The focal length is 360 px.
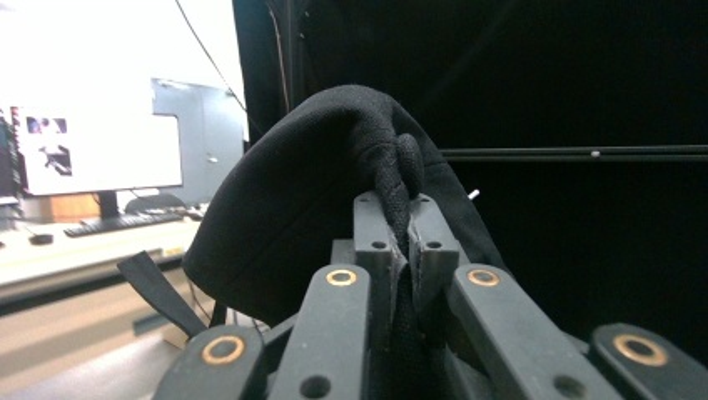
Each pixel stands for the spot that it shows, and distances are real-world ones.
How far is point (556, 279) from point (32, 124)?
1.922 meters

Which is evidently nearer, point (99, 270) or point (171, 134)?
point (99, 270)

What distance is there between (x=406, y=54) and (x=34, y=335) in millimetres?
1533

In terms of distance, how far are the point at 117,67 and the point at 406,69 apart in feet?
11.126

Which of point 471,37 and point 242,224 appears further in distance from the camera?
point 471,37

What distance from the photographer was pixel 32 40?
2921mm

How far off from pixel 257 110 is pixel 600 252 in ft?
4.209

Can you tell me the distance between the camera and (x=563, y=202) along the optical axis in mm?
1071

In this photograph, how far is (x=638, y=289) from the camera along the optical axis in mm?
997

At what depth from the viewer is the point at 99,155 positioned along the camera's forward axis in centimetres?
152.1

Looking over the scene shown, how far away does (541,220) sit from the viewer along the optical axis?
1108 millimetres

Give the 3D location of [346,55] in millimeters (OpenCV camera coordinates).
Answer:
(-30, -567, 1416)

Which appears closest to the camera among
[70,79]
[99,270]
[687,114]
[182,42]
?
[687,114]

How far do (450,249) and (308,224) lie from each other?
70 mm

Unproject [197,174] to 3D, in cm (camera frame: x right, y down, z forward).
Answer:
(-190.0, -31.9, 439.4)

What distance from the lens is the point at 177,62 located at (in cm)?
396.4

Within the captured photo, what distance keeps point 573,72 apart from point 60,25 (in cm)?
389.9

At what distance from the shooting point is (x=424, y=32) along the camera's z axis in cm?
122.3

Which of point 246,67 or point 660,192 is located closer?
point 660,192

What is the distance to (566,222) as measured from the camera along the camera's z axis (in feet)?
3.518

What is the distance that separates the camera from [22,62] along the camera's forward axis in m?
2.878

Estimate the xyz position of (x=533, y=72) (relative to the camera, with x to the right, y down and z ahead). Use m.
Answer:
(0.531, -0.380, 1.069)

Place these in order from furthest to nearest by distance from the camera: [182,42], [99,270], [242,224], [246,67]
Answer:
[182,42] → [246,67] → [99,270] → [242,224]
